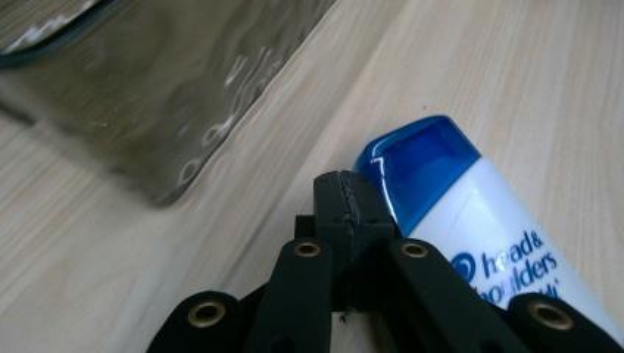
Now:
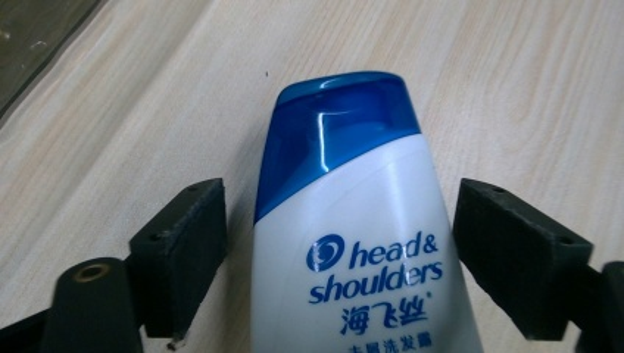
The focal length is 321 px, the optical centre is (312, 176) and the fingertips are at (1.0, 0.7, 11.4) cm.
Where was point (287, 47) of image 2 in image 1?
[436, 89]
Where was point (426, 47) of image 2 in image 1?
[543, 92]
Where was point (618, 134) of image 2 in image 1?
out of view
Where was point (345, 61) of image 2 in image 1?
[482, 100]
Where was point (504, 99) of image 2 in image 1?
[616, 133]
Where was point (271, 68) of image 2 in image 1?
[427, 103]
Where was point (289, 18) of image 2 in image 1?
[433, 67]
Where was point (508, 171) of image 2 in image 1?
out of view
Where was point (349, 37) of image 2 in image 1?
[482, 83]
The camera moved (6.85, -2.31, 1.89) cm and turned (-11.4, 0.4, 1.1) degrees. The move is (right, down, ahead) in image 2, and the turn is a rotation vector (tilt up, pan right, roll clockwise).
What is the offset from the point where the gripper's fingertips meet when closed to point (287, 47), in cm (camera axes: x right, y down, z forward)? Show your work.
Match in image 1: (436, 89)
Lens distortion: small
With the camera's turn undone = (436, 89) rotated by (11.4, -0.4, -1.1) degrees = (441, 13)
Parallax in x = 441 − 287 = 154 px
Pixels from centre = 441 − 312 = 129 px
Depth = (focal length × move right − pixels from centre × move ahead) / parallax = (321 × 6.85 − 129 × 1.89) / 154 = (2198.85 − 243.81) / 154 = 1955.04 / 154 = 12.7 cm
Right of the camera = (x − centre x) × depth / focal length = (287 − 312) × 12.7 / 321 = -1.0 cm
Down from the camera = (y − centre y) × depth / focal length = (47 − 176) × 12.7 / 321 = -5.1 cm
Offset = (right, down, depth) − fingertips = (-1.0, -5.1, 12.7) − (1.0, 0.7, 11.4) = (-2.0, -5.8, 1.3) cm
Between the fingers? no
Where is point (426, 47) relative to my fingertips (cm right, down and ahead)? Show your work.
Match in image 1: (543, 92)
Lens distortion: small
With the camera's turn undone = (543, 92) rotated by (11.4, -0.4, -1.1) degrees = (555, 15)
Parallax in x = 555 − 426 = 129 px
Pixels from centre = 555 − 312 = 243 px
Depth = (focal length × move right − pixels from centre × move ahead) / parallax = (321 × 6.85 − 243 × 1.89) / 129 = (2198.85 − 459.27) / 129 = 1739.58 / 129 = 13.5 cm
Right of the camera = (x − centre x) × depth / focal length = (426 − 312) × 13.5 / 321 = 4.8 cm
Down from the camera = (y − centre y) × depth / focal length = (47 − 176) × 13.5 / 321 = -5.4 cm
Offset = (right, down, depth) − fingertips = (4.8, -5.4, 13.5) − (1.0, 0.7, 11.4) = (3.8, -6.1, 2.1) cm
Between the fingers? no
